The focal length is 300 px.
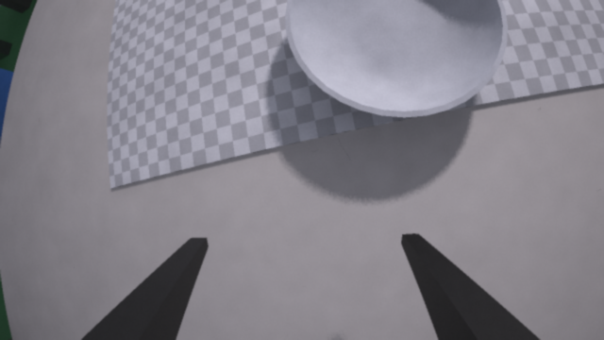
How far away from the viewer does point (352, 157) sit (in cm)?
17.9

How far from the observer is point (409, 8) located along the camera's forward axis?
0.543 feet

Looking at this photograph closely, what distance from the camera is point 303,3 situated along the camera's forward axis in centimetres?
16.5

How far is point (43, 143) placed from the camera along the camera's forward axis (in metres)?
0.284

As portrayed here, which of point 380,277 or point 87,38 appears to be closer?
point 380,277

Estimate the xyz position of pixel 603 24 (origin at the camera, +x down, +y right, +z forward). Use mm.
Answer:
(-108, 222, 125)

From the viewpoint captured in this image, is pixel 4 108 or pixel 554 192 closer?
pixel 554 192

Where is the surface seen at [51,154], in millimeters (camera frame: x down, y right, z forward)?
(-19, -299, 276)

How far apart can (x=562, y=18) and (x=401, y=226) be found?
0.614 ft

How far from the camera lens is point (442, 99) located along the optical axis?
142 mm

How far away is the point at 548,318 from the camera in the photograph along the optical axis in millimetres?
135

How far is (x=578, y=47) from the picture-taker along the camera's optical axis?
13.3 cm

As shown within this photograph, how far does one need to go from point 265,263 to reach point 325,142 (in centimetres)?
8.7

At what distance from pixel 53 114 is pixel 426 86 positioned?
1.293 ft

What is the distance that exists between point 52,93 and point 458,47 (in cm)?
43.0

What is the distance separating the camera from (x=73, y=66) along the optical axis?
27.3 cm

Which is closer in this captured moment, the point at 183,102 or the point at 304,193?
the point at 304,193

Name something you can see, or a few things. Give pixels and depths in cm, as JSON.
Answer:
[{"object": "bowl", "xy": [398, 51], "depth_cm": 16.7}]
